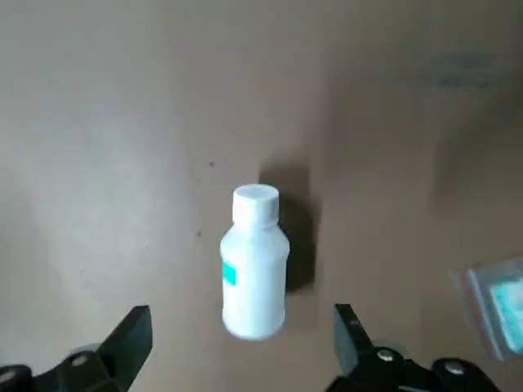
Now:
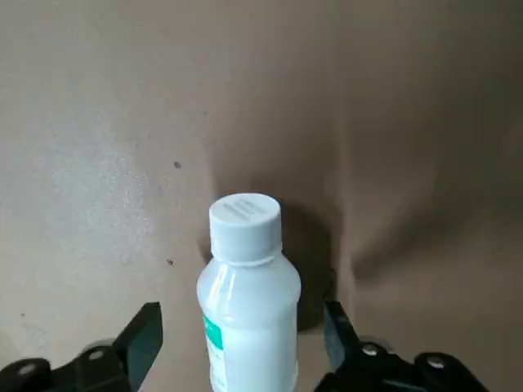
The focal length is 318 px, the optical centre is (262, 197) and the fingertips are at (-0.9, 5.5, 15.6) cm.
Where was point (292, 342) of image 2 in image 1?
[281, 290]
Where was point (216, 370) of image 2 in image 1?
[227, 304]
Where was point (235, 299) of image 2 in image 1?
[244, 250]
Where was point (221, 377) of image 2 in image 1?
[231, 309]
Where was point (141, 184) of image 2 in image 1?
[184, 175]
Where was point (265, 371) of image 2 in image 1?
[262, 304]
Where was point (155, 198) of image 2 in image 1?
[193, 185]
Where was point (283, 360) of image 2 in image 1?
[274, 299]
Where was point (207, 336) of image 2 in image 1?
[224, 279]
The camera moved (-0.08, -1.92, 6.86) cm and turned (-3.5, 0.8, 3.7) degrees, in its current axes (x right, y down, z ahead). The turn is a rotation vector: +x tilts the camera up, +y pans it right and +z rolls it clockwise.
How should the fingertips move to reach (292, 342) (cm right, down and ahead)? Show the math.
Same point in image 1: (281, 290)
Lens distortion: small
Without the rotation = (281, 290) rotated by (3.5, -0.8, -3.7) degrees = (282, 268)
Parallax in y = 268 - 342 = -74 px
Pixels from centre = 268 - 197 = 71 px
Depth = (focal length × move down - pixels from centre × move ahead) / parallax = (318 × (-1.92) - 71 × 6.86) / (-74) = (-610.56 - 487.06) / (-74) = -1097.62 / (-74) = 14.8 cm
Right of the camera = (x - centre x) × depth / focal length = (292 - 262) × 14.8 / 318 = 1.4 cm
Down from the camera = (y - centre y) × depth / focal length = (342 - 197) × 14.8 / 318 = 6.7 cm
Offset = (right, down, depth) - fingertips = (1.4, 6.7, 14.8) - (-0.9, 5.5, 15.6) = (2.3, 1.2, -0.8) cm
If I closed now, would that point be between the fingertips? maybe
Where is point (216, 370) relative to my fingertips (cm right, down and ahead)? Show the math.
Same point in image 1: (227, 304)
Lens distortion: small
Without the rotation = (227, 304) rotated by (3.5, -0.8, -3.7) degrees = (229, 285)
Parallax in y = 285 - 370 = -85 px
Pixels from centre = 285 - 197 = 88 px
Depth = (focal length × move down - pixels from centre × move ahead) / parallax = (318 × (-1.92) - 88 × 6.86) / (-85) = (-610.56 - 603.68) / (-85) = -1214.24 / (-85) = 14.3 cm
Right of the camera = (x - centre x) × depth / focal length = (216 - 262) × 14.3 / 318 = -2.1 cm
Down from the camera = (y - centre y) × depth / focal length = (370 - 197) × 14.3 / 318 = 7.8 cm
Offset = (right, down, depth) - fingertips = (-2.1, 7.8, 14.3) - (-0.9, 5.5, 15.6) = (-1.2, 2.3, -1.3) cm
If I closed now, would that point be between the fingertips? no
